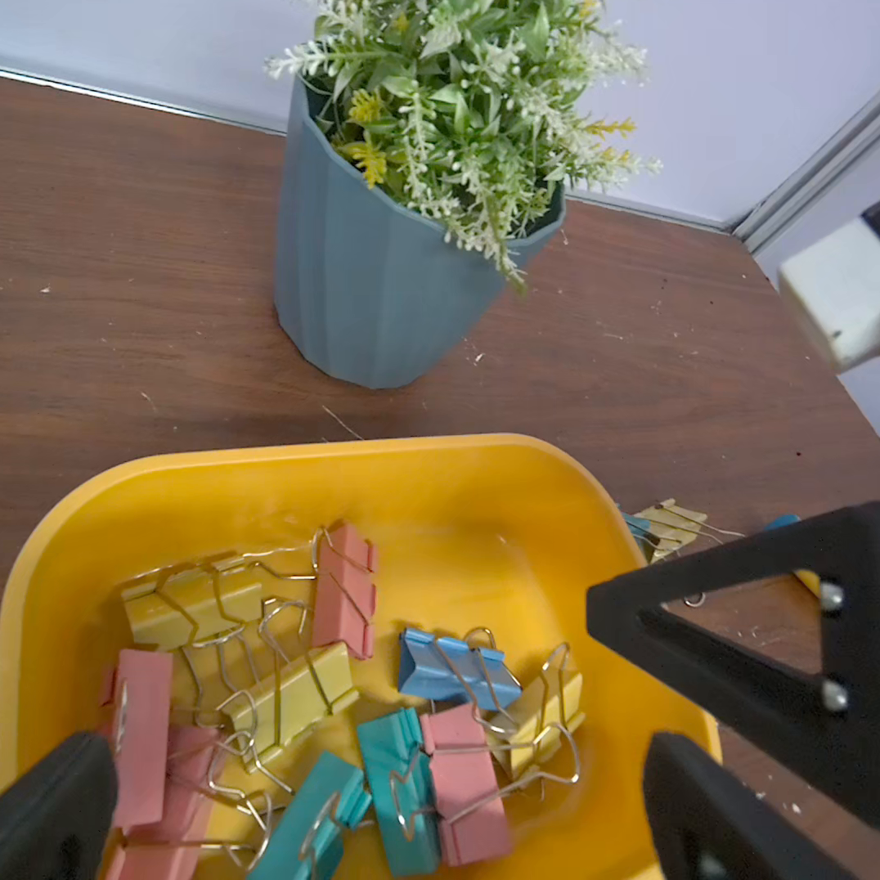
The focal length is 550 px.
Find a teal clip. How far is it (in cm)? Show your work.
Location: (388, 738)
Edges: (373, 801), (433, 787)
Apparent span = √((433 - 373)² + (801 - 787)²) = 62 px
Real span ≈ 2.4 cm
Depth = focal length × real span / apparent span = 550 × 2.4 / 62 = 21.3 cm
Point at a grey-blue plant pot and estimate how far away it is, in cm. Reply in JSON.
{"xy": [383, 295], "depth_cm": 25.3}
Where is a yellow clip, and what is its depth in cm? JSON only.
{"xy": [198, 602], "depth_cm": 22.0}
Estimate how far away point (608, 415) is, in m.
0.397
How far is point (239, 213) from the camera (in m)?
0.360
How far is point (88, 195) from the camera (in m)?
0.325
